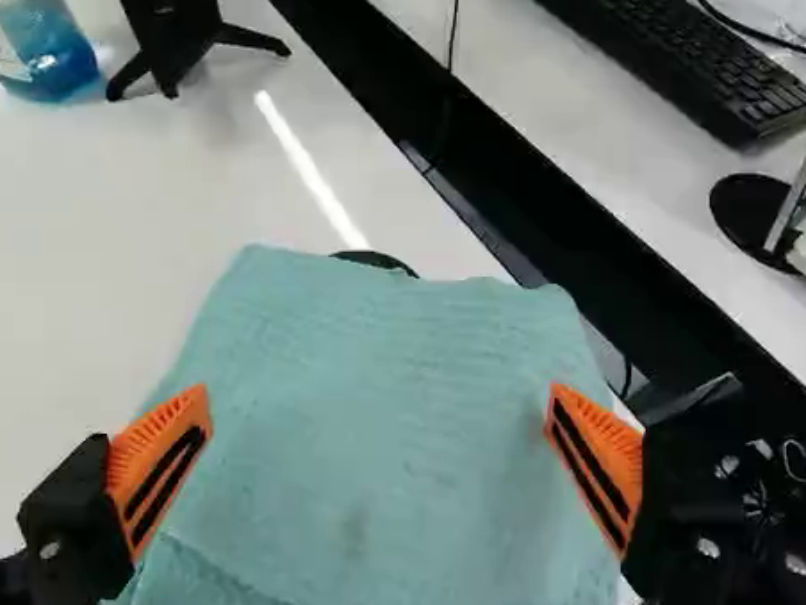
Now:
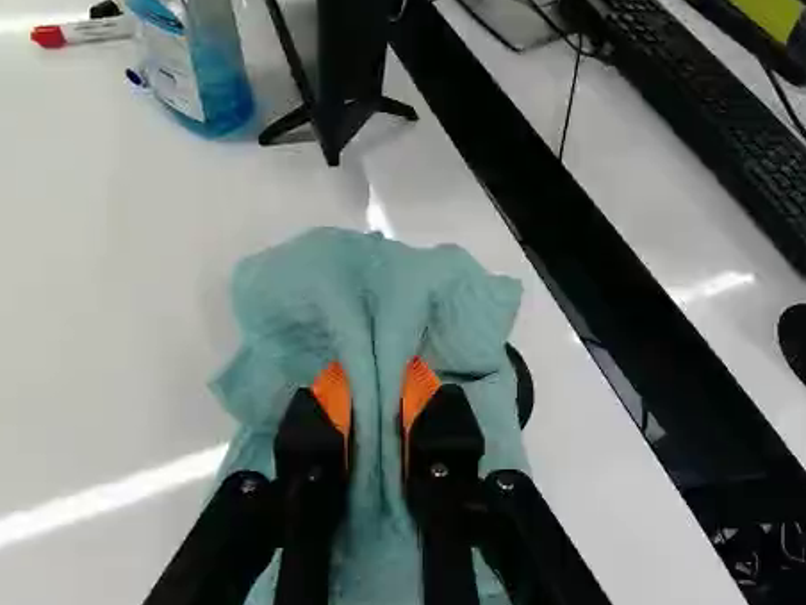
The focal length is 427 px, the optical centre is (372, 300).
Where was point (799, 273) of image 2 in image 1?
[726, 146]
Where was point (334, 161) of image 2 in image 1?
[172, 92]
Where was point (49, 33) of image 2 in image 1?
out of view
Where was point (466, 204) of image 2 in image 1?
[343, 127]
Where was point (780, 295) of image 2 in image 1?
[708, 172]
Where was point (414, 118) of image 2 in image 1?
[285, 52]
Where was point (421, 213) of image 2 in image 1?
[297, 143]
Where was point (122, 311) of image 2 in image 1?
out of view
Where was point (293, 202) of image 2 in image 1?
[146, 154]
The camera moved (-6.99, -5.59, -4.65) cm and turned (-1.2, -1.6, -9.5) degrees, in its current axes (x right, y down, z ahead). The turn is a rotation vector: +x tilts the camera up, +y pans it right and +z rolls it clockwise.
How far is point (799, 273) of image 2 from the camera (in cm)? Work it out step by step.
In image 1: (726, 146)
Lens distortion: too large to triangulate
Depth ≈ 36.7 cm
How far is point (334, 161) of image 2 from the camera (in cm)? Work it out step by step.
In image 1: (172, 92)
Lens distortion: small
Corrected for the turn = (172, 92) rotated by (1.2, 1.6, 9.5) degrees = (222, 54)
Shift in x = 222 - 334 = -112 px
Pixels from centre = 222 - 372 = -150 px
Depth = (focal length * move right - pixels from centre * move ahead) / shift = (427 * (-6.99) - (-150) * (-4.65)) / (-112) = (-2984.73 - 697.5) / (-112) = -3682.23 / (-112) = 32.9 cm
